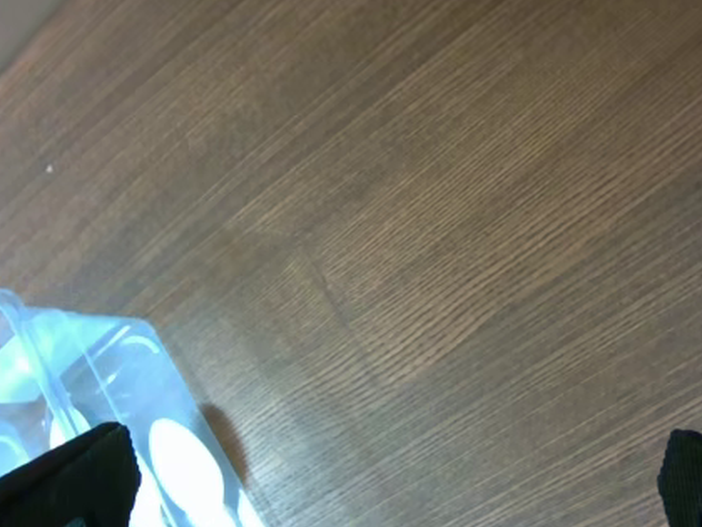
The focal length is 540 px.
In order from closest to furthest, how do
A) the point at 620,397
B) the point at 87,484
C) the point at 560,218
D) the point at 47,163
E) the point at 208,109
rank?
the point at 87,484, the point at 620,397, the point at 560,218, the point at 208,109, the point at 47,163

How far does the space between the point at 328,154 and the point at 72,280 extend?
20.8cm

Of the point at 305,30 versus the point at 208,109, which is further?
the point at 208,109

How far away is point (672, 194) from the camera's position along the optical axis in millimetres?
248

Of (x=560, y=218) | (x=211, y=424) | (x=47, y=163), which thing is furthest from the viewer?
(x=47, y=163)

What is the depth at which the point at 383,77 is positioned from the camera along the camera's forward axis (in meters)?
0.316

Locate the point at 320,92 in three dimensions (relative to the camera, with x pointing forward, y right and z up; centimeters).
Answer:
(33.3, -1.8, 10.4)

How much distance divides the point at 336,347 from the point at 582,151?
169 mm

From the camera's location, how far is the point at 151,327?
1.190 ft

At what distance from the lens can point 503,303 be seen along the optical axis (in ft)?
0.901

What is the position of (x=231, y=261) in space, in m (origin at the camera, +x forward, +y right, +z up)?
(0.344, -0.073, 0.001)

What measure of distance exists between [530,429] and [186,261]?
231mm

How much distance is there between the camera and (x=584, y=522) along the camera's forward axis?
0.814 ft

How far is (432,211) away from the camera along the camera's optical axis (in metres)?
0.295

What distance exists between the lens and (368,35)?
32.4 centimetres

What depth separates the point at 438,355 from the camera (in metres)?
0.285

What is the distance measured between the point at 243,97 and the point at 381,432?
22.4 centimetres

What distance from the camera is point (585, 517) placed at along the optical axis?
0.248m

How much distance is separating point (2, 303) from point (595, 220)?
29.2cm

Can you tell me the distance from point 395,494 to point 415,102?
0.215 m

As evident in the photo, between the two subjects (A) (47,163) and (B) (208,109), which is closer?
(B) (208,109)

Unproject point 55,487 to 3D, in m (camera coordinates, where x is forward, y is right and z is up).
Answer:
(0.078, -0.040, -0.031)
